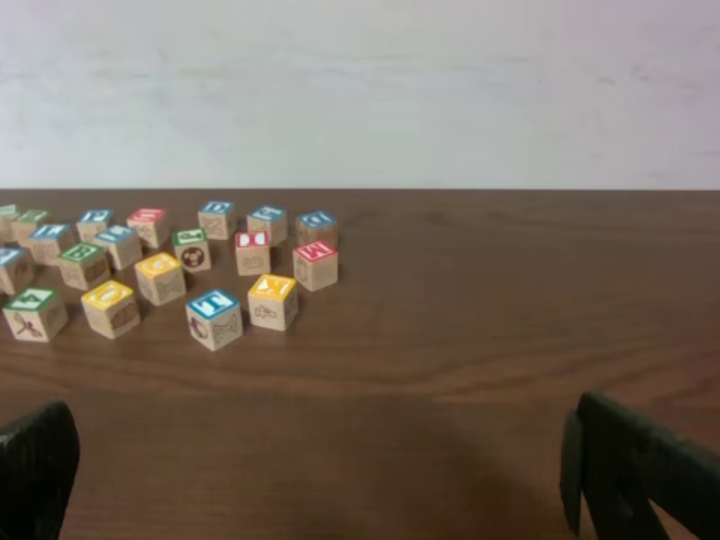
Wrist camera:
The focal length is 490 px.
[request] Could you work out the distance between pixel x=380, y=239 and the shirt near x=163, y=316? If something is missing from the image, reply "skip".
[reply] skip
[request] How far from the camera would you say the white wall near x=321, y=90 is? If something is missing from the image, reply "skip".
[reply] 55.3 centimeters.
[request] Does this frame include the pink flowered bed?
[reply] No.
